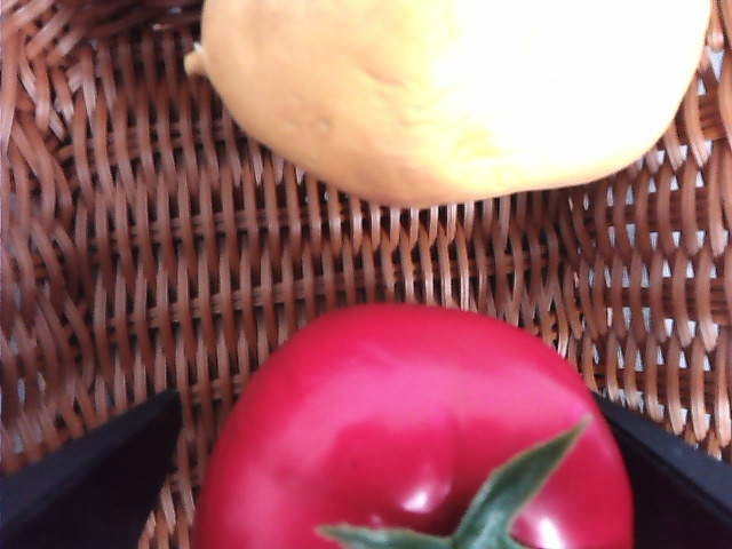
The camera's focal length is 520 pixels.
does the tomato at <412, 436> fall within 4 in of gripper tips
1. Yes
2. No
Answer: 1
